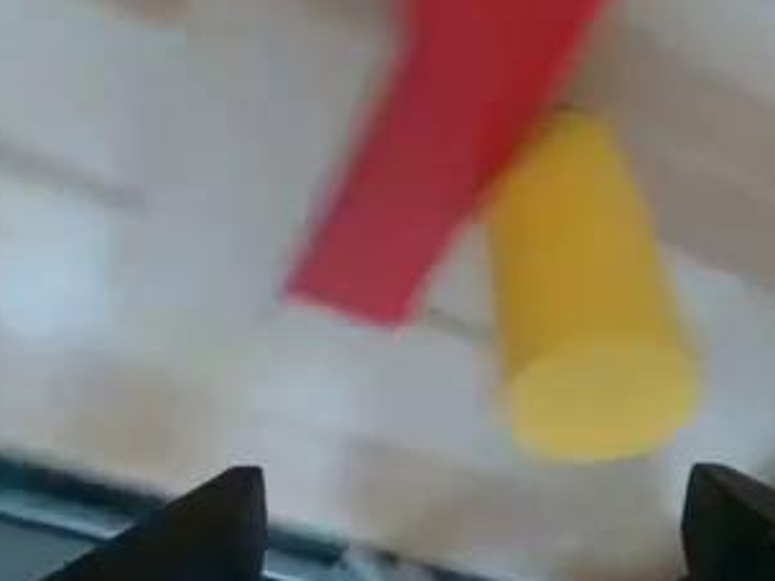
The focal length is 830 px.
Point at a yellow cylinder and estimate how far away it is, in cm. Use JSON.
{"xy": [595, 319], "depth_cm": 12.6}
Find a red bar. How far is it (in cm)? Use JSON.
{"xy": [467, 90], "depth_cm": 14.1}
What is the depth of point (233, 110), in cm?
15.8
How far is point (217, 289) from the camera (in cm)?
19.3
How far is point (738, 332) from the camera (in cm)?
20.2
